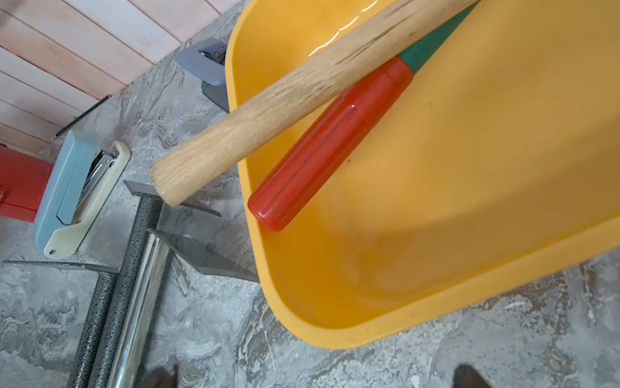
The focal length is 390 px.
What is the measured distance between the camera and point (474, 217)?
8.80 inches

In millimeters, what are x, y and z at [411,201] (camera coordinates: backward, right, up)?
(-249, 64, -4)

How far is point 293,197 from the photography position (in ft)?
0.70

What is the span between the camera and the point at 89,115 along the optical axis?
616 mm

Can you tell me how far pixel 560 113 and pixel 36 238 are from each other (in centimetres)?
54.6

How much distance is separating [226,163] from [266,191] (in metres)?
0.03

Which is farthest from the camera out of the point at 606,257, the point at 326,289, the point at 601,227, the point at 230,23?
the point at 230,23

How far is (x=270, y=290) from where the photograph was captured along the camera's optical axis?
0.21 meters

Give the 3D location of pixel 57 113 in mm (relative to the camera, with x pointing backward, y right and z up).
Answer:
(-665, -431, 130)

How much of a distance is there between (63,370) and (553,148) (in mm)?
515

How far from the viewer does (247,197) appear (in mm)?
237

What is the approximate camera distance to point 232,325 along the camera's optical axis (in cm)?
31.7

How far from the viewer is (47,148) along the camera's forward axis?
2.250ft

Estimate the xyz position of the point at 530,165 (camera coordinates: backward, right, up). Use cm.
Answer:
(-21.3, 12.1, 1.5)

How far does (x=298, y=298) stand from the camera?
20.9 centimetres

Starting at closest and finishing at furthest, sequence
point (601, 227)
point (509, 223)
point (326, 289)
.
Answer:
point (601, 227), point (509, 223), point (326, 289)

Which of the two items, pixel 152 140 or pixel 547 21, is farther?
pixel 152 140

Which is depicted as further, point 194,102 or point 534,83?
point 194,102

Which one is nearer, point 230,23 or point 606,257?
point 606,257

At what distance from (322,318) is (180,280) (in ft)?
0.70

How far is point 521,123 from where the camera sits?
22.2 centimetres

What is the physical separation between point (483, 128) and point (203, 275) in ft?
0.84

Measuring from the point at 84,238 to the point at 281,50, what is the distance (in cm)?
36.5
